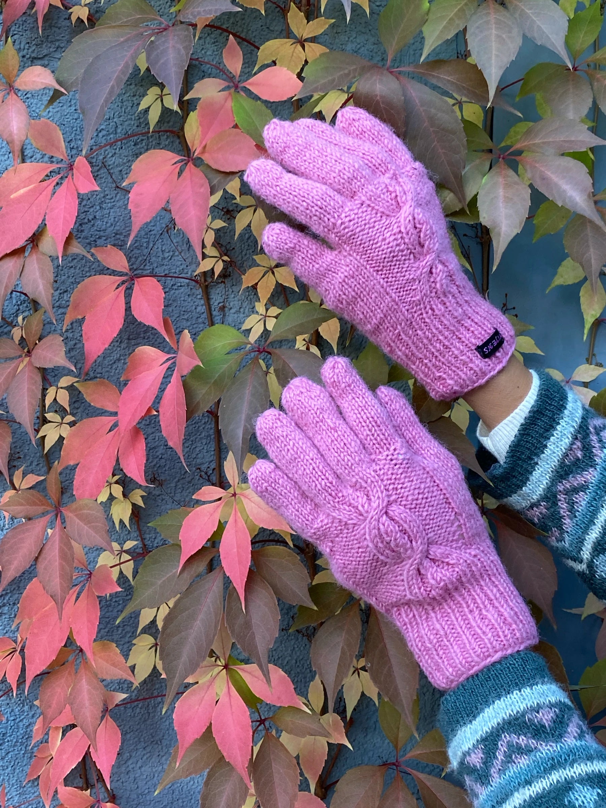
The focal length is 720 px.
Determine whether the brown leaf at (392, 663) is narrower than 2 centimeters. Nope
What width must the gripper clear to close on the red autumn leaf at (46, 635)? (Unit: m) 0.041 meters
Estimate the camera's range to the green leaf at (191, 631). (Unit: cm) 50.0 centimeters
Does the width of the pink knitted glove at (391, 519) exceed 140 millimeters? Nope
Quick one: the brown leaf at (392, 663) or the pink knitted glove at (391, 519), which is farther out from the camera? The brown leaf
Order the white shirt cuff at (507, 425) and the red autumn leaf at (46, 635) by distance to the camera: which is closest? The white shirt cuff
